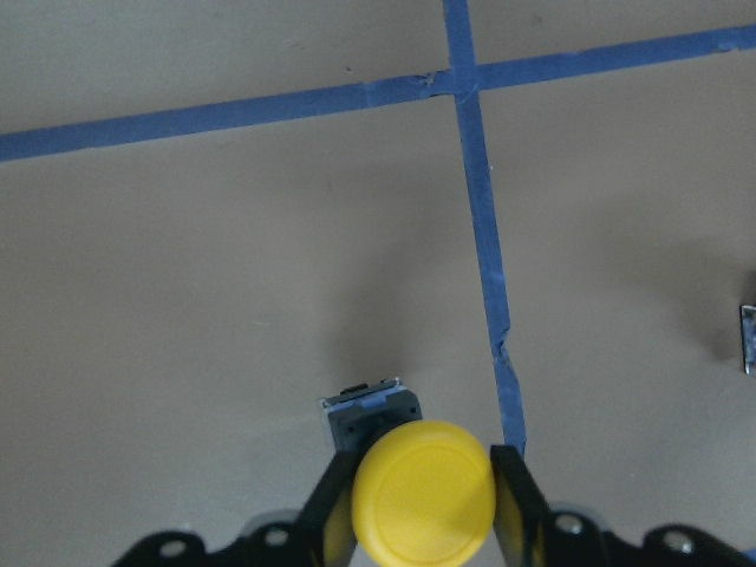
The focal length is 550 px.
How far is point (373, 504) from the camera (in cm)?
13.7
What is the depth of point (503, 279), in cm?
23.0
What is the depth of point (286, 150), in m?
0.22
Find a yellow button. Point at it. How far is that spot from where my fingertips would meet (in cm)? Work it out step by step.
Where the fingertips would meet: pixel (420, 481), depth ≈ 16.0 cm
Yellow button: pixel (423, 493), depth ≈ 13.8 cm
Forward = object depth − fingertip depth = 13.8 − 16.0 = -2.2 cm
Right of the fingertips ≈ -0.1 cm
Down from the fingertips ≈ -0.5 cm
Straight-line distance = √(forward² + right² + down²) = √((-2.2)² + (-0.1)² + (-0.5)²) = 2.3 cm
